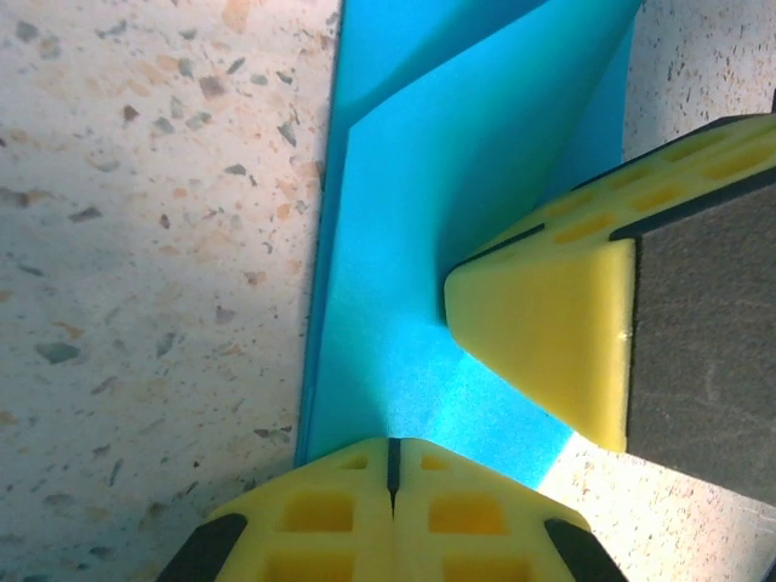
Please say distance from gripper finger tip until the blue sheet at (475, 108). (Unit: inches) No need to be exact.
Close to 3 inches.

